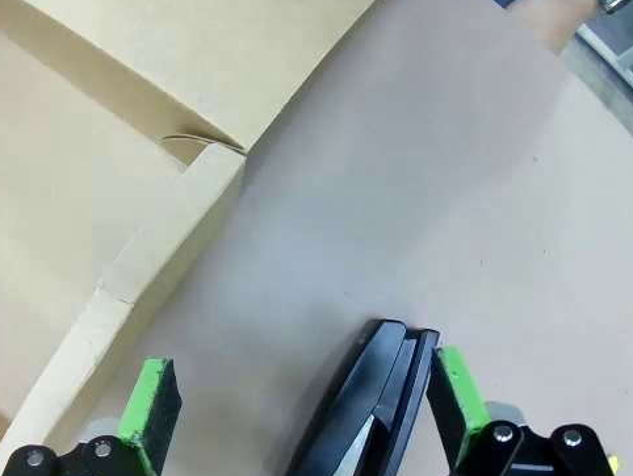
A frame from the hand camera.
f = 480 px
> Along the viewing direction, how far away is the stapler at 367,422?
about 23.2 centimeters
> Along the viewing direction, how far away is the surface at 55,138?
about 24.3 centimeters
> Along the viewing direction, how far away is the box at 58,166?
about 24.1 centimeters
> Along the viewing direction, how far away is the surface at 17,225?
about 23.3 centimeters
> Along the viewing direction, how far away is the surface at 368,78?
about 28.6 centimeters
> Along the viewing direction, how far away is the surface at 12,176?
about 23.5 centimeters
